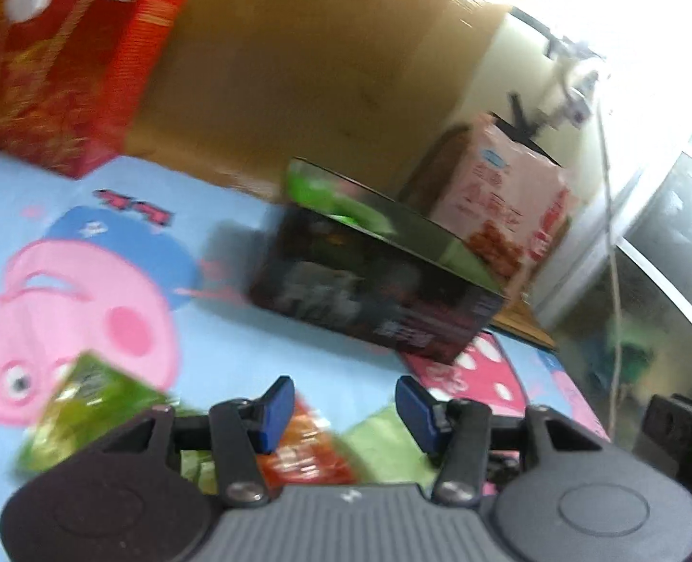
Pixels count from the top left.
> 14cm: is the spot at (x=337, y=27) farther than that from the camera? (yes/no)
Yes
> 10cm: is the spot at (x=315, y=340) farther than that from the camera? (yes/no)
Yes
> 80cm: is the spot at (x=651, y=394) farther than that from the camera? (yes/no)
No
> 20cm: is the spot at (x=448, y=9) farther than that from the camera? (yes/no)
Yes
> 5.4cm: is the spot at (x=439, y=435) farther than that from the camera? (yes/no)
Yes
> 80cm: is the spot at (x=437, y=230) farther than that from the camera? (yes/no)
No
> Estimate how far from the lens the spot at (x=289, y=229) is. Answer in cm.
Its depth is about 22.1cm.
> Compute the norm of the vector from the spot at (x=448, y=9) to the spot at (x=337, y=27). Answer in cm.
They're about 14.1cm apart.
